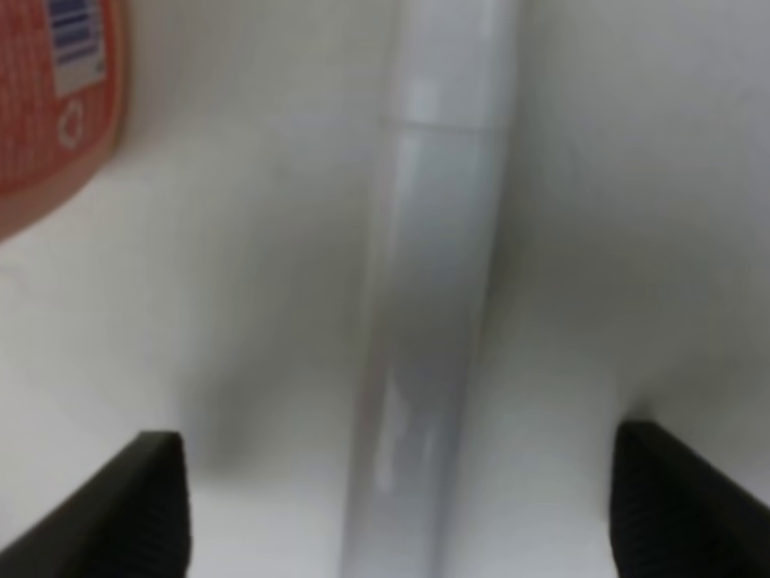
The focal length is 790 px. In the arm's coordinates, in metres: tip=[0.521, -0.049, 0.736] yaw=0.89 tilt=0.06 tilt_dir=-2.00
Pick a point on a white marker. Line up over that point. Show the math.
White marker: pixel (440, 276)
Going straight down, the gripper lands at: (406, 433)
Error right in the image ~ 0.006 m
Error up in the image ~ 0.026 m
Image right, in the arm's axes = (cos(yaw), sin(yaw)) = (cos(0.89), sin(0.89)) = (0.629, 0.777)
Image up, in the arm's axes = (-sin(yaw), cos(yaw)) = (-0.777, 0.629)
Move = error right * image right + error up * image up = 0.006 * (0.629, 0.777) + 0.026 * (-0.777, 0.629) = (-0.016, 0.021) m
New position = tip + move = (0.521, -0.049) + (-0.016, 0.021) = (0.505, -0.028) m
Distance to move = sqrt((-0.016)**2 + 0.021**2) = 0.026 m
Lined up already (within 0.02 m)? 0.026 >= 0.02, so no
